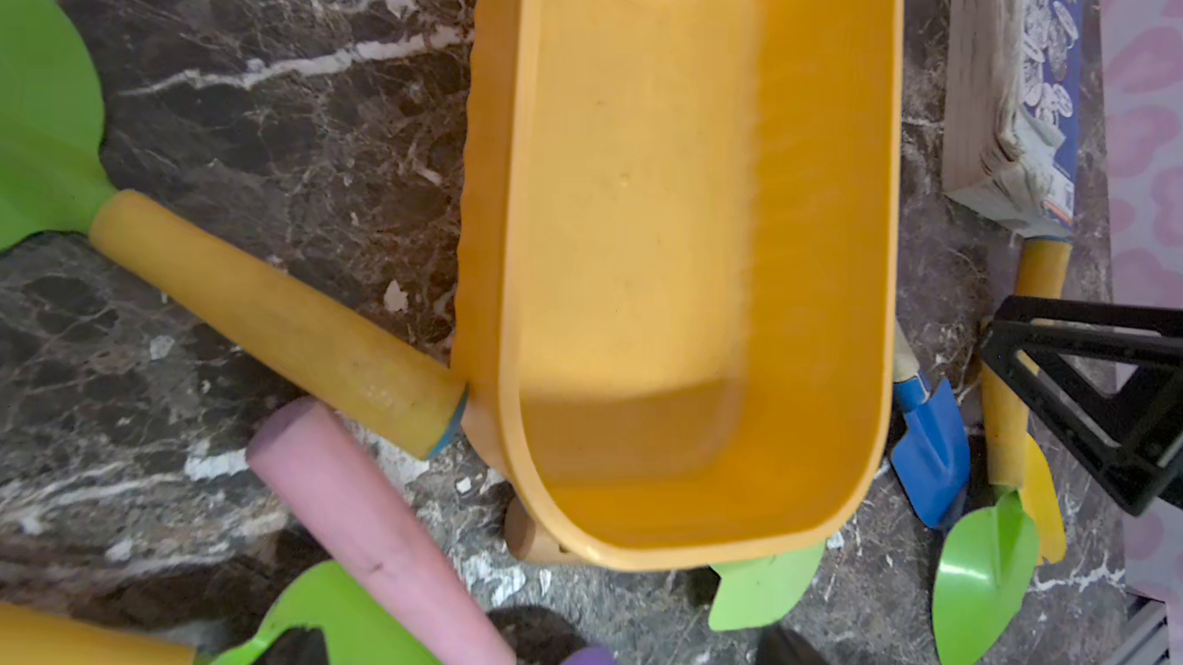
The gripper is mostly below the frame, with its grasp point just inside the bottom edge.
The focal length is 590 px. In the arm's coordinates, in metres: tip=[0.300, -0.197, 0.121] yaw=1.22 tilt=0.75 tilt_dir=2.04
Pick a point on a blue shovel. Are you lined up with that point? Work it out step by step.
Blue shovel: pixel (929, 456)
Going straight down, the gripper lands at: (380, 533)
Gap right in the picture ≈ 0.323 m
Gap up in the picture ≈ -0.010 m (measured in the arm's xy plane; from this camera angle, the point appears above the landing spot)
Picture right, in the arm's axes = (cos(yaw), sin(yaw)) = (cos(1.22), sin(1.22)) = (0.344, 0.939)
Picture up, in the arm's axes = (-sin(yaw), cos(yaw)) = (-0.939, 0.344)
Move = gap right · picture right + gap up · picture up = 0.323 · (0.344, 0.939) + (-0.010) · (-0.939, 0.344) = (0.121, 0.300) m
New position = tip + move = (0.300, -0.197) + (0.121, 0.300) = (0.421, 0.103) m
Distance to move = √(0.121² + 0.300²) = 0.323 m
Lined up (within 0.02 m)? 0.323 ≥ 0.02, so no
